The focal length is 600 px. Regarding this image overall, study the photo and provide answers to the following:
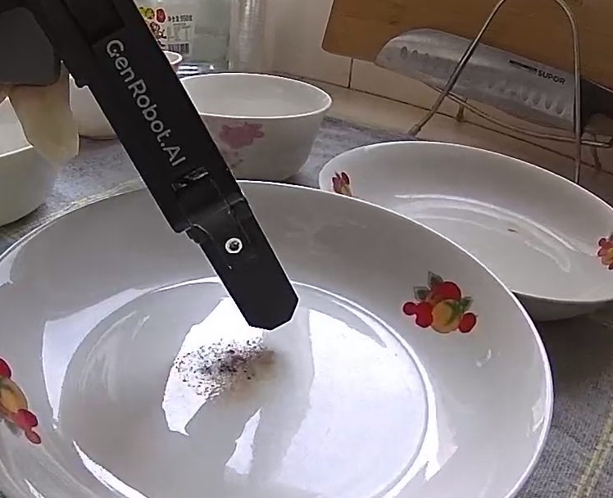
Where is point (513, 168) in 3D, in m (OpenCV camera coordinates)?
(0.135, -0.056, 0.384)

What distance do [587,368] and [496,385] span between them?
12.0 cm

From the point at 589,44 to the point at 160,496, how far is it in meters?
0.468

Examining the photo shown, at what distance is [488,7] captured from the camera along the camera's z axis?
0.475 metres

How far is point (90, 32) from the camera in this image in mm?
131

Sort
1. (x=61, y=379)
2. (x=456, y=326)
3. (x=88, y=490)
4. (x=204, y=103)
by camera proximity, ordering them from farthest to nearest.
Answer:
(x=204, y=103) → (x=456, y=326) → (x=61, y=379) → (x=88, y=490)

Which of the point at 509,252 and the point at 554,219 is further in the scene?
the point at 554,219

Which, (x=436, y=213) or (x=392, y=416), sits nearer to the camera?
(x=392, y=416)

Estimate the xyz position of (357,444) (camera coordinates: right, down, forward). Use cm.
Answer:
(1.4, 5.1, 15.3)

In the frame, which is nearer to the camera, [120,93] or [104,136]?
[120,93]

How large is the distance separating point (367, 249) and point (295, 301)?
0.194ft

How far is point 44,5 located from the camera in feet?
0.426

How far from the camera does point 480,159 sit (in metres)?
0.390

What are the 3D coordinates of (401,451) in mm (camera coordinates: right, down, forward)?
(25, 52, 152)

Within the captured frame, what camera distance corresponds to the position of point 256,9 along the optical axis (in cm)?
61.0

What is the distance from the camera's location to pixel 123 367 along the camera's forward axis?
16.9cm

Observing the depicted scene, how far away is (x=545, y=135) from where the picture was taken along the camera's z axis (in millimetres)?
465

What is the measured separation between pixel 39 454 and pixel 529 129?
45.7 cm

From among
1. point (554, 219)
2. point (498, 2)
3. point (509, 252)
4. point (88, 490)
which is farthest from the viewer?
point (498, 2)

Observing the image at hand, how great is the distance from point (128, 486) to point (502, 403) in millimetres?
100

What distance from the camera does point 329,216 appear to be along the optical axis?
22.1cm

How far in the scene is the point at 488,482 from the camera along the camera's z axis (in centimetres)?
12.7

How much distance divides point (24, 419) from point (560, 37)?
47.0cm
